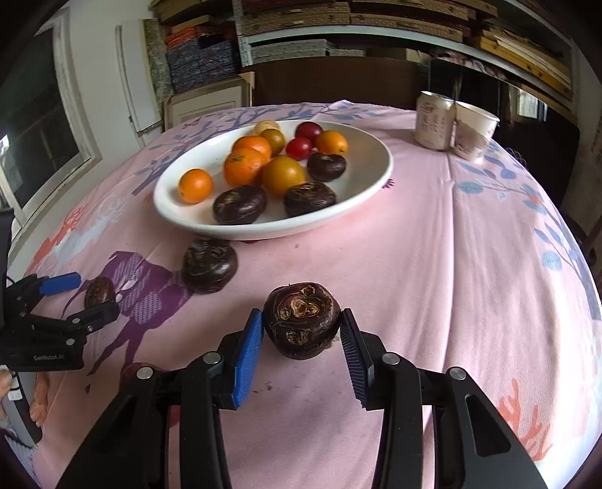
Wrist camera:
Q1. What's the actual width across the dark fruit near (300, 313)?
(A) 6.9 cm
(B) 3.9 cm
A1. B

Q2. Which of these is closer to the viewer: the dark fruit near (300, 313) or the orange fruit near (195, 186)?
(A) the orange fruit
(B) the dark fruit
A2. B

